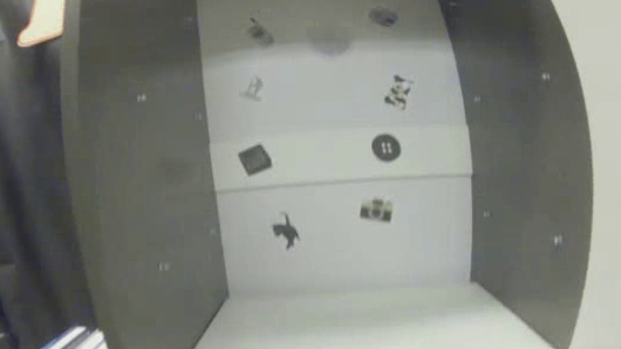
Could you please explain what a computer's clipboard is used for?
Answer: A clipboard temporarily holds copied or cut data so that it can be pasted elsewhere.
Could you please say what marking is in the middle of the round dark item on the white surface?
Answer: Four small pale holes
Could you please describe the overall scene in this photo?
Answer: The photo looks into a pale compartment with dark grey panels on either side. Several small pictures or objects, mostly dark, are arranged in two rough columns on the white surface. Some dark material is visible along the left edge, and the image is somewhat blurry.
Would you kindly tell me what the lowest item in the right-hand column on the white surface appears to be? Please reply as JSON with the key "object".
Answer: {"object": "camera"}
pixel (190,97) further than 50 centimeters from cam
Return a boolean.
Answer: false
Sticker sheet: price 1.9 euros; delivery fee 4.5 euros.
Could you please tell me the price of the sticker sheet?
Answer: 1.9 euros
